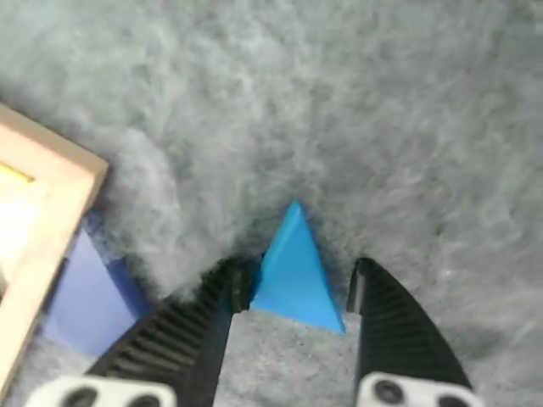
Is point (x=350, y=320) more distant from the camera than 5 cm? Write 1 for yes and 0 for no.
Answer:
1
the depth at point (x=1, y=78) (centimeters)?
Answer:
Roughly 9.7 cm.
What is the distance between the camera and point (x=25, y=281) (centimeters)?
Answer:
Approximately 11.5 cm.
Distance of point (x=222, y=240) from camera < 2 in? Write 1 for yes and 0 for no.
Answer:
0
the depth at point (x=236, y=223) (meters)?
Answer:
Point (x=236, y=223) sits about 0.114 m away.
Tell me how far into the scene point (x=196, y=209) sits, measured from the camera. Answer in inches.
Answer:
4.4 in.
